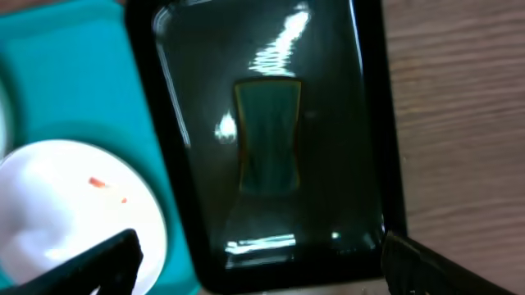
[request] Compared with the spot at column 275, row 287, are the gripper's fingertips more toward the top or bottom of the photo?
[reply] top
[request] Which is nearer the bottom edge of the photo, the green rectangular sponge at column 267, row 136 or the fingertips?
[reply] the fingertips
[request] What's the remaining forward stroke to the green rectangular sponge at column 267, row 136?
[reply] 15.0 cm
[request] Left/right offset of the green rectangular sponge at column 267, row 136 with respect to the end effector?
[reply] right 0.5 cm
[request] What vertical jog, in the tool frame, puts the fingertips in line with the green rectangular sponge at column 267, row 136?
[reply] down 2.0 cm
